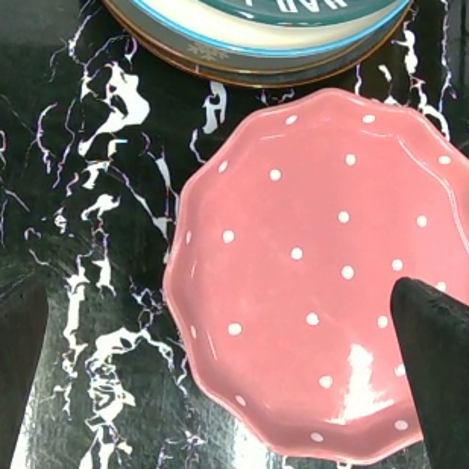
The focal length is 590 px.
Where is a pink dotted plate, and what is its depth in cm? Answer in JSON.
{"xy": [339, 272], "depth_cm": 32.6}
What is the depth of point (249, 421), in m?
0.295
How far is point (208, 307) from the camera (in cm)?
30.4
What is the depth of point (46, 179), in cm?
33.4
